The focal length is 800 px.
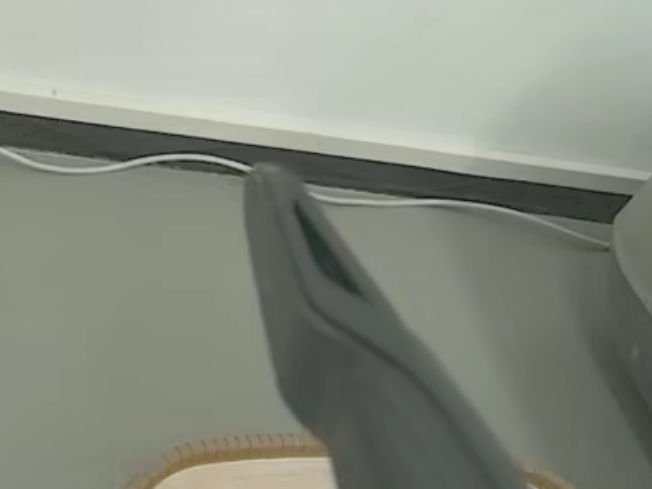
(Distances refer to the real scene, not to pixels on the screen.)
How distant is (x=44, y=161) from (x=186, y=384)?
226 mm

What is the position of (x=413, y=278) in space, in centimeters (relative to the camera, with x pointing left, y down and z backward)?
(-6.8, 2.7, -73.1)

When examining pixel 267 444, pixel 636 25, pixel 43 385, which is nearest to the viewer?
pixel 267 444

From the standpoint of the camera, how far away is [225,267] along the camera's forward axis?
65.2 cm

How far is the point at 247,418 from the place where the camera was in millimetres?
572

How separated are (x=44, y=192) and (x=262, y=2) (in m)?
0.230

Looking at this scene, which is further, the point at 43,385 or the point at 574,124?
the point at 574,124

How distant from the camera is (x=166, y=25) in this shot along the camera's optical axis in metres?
0.608

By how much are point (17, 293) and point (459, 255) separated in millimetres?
396

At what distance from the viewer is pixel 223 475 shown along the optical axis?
0.407 m

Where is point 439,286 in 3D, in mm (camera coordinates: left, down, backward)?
(-89, 33, -738)

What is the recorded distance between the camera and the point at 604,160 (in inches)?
33.19

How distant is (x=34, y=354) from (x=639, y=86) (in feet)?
1.838

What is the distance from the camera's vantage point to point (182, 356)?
580 mm

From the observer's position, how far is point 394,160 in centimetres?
76.2

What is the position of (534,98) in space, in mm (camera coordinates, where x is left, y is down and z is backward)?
(-171, -128, -761)

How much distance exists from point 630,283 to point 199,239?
311mm

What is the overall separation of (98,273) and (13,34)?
7.83 inches

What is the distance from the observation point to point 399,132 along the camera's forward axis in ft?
2.476

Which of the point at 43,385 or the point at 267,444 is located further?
the point at 43,385

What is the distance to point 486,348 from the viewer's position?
2.327ft

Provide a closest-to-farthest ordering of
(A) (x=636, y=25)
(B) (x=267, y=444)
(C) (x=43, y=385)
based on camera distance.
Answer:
(B) (x=267, y=444)
(C) (x=43, y=385)
(A) (x=636, y=25)
